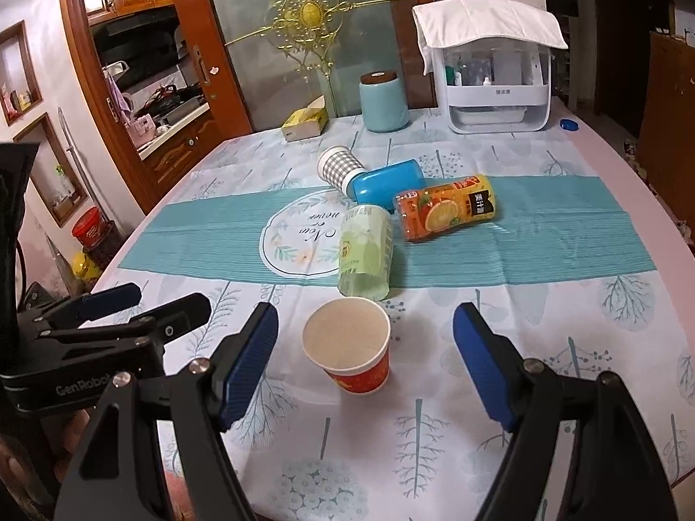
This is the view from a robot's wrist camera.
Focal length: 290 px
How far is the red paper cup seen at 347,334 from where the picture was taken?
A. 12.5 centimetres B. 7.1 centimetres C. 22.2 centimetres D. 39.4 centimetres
C
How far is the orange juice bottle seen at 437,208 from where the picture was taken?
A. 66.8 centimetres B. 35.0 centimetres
B
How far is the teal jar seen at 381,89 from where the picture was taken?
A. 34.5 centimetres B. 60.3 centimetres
B
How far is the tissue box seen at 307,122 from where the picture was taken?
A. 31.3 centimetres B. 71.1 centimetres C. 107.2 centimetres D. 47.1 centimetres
B
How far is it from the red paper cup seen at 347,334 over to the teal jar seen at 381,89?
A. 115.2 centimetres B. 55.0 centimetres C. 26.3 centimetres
B
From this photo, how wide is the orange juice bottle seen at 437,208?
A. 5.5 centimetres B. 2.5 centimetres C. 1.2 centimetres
A
